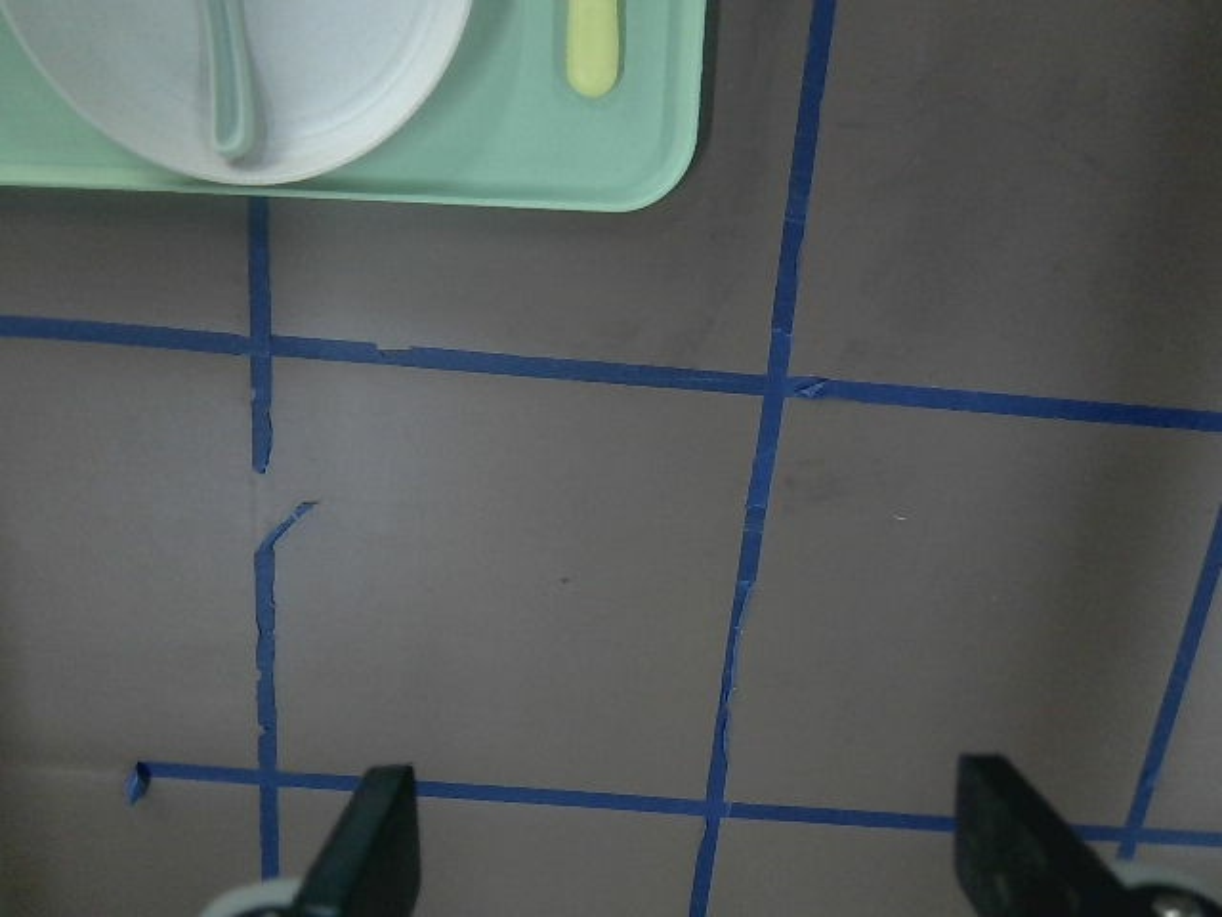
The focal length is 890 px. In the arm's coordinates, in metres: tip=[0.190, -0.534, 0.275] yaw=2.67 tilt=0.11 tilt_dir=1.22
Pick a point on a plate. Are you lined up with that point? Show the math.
Plate: at (346, 67)
Going straight down, the gripper lands at: (634, 456)
Error right in the picture ≈ -0.121 m
Error up in the picture ≈ 0.178 m
Picture right, in the arm's axes = (cos(yaw), sin(yaw)) = (cos(2.67), sin(2.67)) = (-0.891, 0.454)
Picture up, in the arm's axes = (-sin(yaw), cos(yaw)) = (-0.454, -0.891)
Move = error right × picture right + error up × picture up = -0.121 × (-0.891, 0.454) + 0.178 × (-0.454, -0.891) = (0.027, -0.214) m
Target = tip + move = (0.190, -0.534) + (0.027, -0.214) = (0.217, -0.748) m
Length of the move = √(0.027² + (-0.214)²) = 0.216 m
Lined up (within 0.02 m)? 0.216 ≥ 0.02, so no
